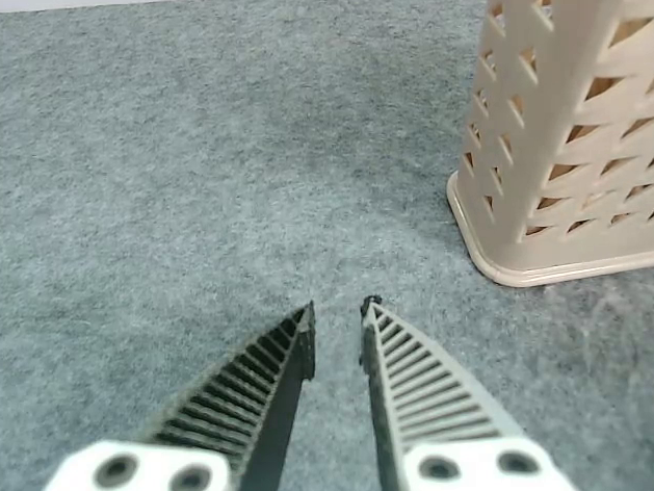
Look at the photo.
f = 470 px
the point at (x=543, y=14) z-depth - 13 centimetres.
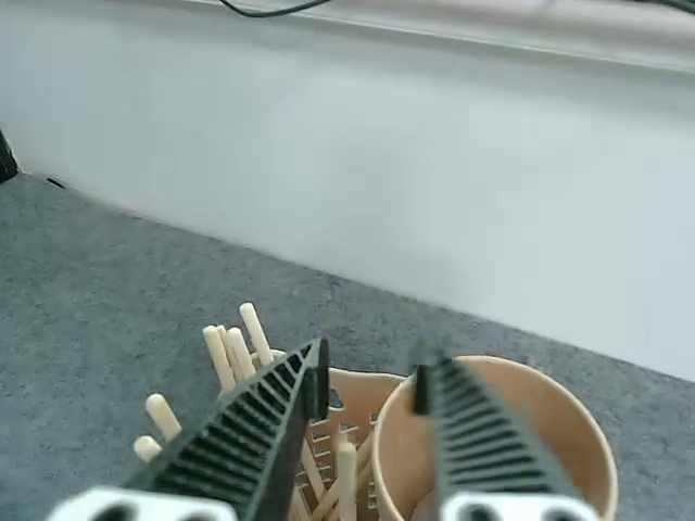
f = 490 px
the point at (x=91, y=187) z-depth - 58 centimetres.
